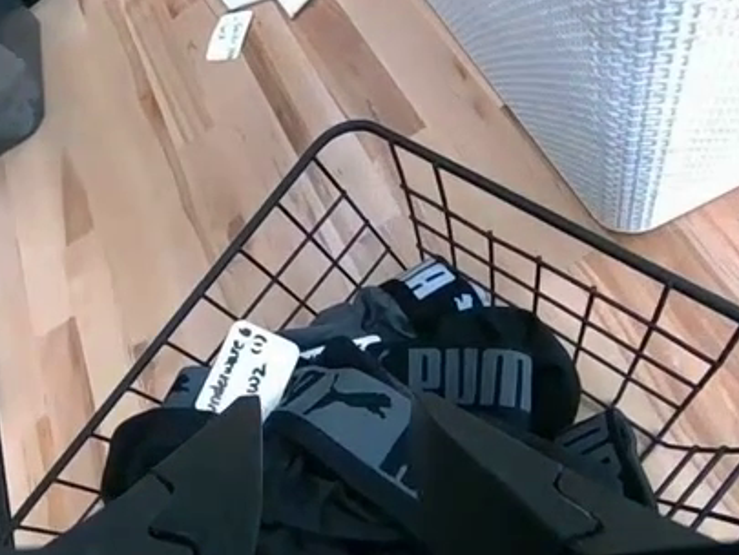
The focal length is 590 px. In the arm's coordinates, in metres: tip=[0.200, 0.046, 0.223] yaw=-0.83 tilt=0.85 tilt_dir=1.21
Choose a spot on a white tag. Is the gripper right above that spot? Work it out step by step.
White tag: at (250, 371)
Spot straight below the gripper: (518, 501)
Offset right in the image ~ -0.098 m
Offset up in the image ~ 0.054 m
Image right, in the arm's axes = (cos(yaw), sin(yaw)) = (cos(-0.83), sin(-0.83)) = (0.675, -0.738)
Image up, in the arm's axes = (-sin(yaw), cos(yaw)) = (0.738, 0.675)
Move = offset right * image right + offset up * image up = -0.098 * (0.675, -0.738) + 0.054 * (0.738, 0.675) = (-0.026, 0.109) m
New position = tip + move = (0.200, 0.046) + (-0.026, 0.109) = (0.174, 0.155) m
Distance to move = sqrt((-0.026)**2 + 0.109**2) = 0.112 m
Lined up (within 0.02 m)? 0.112 >= 0.02, so no
